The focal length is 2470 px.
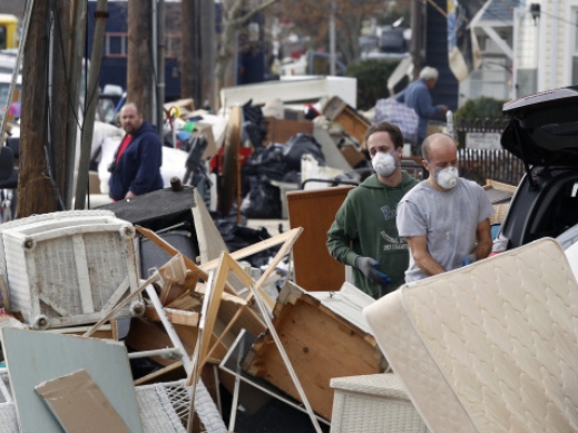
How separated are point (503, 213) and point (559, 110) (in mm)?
5825

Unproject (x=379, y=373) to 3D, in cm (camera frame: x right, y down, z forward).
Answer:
(44, 76, 1202)

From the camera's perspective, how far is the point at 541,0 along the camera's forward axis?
50835mm

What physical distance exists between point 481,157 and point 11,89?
1261 cm

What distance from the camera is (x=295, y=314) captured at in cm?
1245

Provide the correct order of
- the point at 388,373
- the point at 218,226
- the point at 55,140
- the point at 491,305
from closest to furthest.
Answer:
the point at 491,305 < the point at 388,373 < the point at 55,140 < the point at 218,226

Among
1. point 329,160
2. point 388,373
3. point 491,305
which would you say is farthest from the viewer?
point 329,160

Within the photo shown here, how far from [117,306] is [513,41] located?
1668 inches

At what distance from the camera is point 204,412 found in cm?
1172

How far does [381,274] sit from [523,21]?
134 feet

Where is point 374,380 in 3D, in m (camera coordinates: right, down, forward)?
(0.39, 0.74, 11.23)

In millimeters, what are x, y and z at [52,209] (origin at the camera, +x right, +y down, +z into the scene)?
(-1687, -48, 17649)

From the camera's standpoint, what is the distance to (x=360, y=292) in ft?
42.9

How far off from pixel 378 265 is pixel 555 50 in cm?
3768

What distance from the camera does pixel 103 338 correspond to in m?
12.7

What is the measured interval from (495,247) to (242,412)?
5.46 ft

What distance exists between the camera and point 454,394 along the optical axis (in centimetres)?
814

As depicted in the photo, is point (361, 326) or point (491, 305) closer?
point (491, 305)

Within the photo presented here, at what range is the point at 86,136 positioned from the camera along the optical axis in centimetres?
1843

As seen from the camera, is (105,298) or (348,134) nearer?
(105,298)

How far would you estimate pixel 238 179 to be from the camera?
104 feet

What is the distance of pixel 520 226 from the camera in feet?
43.8

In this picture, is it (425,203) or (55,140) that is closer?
(425,203)
